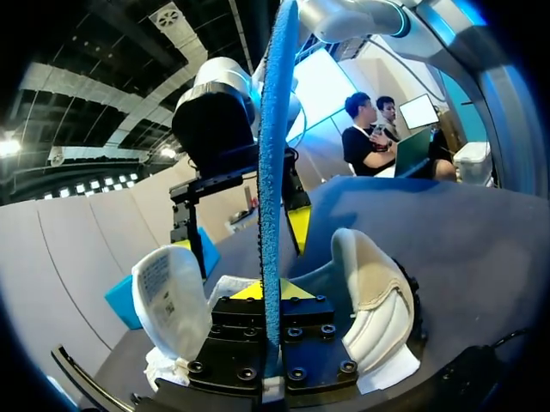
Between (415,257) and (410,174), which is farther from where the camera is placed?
(410,174)

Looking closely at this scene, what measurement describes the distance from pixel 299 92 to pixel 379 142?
1.01 m

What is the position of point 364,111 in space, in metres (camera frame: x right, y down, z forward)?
(0.652, -0.707, 1.039)

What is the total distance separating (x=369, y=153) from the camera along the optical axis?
3.499 feet

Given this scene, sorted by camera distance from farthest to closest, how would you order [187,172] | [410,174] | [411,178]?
1. [187,172]
2. [410,174]
3. [411,178]

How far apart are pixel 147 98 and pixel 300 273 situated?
5253mm

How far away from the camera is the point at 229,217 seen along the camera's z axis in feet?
8.38

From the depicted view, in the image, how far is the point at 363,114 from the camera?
105.3cm

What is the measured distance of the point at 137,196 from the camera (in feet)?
6.62

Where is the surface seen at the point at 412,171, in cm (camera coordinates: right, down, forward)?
(77.1, -21.7, 77.9)

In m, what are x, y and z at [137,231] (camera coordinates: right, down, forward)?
(-1.739, 0.271, 1.835)

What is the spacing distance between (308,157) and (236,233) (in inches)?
55.94

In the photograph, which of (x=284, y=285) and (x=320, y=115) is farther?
(x=320, y=115)

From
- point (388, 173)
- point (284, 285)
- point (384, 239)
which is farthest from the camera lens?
point (388, 173)

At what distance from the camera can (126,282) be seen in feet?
1.01

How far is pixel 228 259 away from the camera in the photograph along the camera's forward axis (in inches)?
23.05

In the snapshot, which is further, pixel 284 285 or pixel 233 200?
pixel 233 200

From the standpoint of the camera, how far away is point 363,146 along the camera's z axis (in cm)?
107.5

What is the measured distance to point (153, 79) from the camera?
2.73 meters

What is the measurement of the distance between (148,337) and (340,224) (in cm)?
54.9

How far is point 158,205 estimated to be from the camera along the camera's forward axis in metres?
2.21

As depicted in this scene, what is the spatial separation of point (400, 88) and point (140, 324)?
3.39 metres

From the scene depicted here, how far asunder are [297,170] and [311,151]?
339 millimetres
